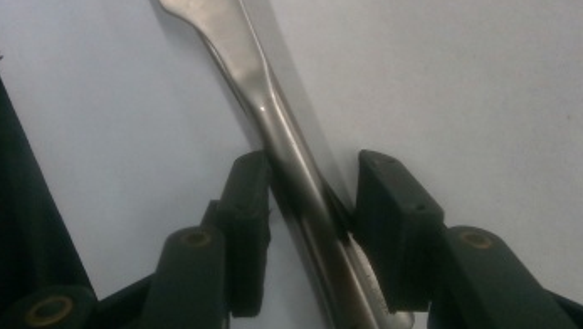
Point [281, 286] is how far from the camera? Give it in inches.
4.4

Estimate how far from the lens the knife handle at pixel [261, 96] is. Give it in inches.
3.7

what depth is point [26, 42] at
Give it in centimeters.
10.4

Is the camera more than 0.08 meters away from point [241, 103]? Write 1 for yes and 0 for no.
1

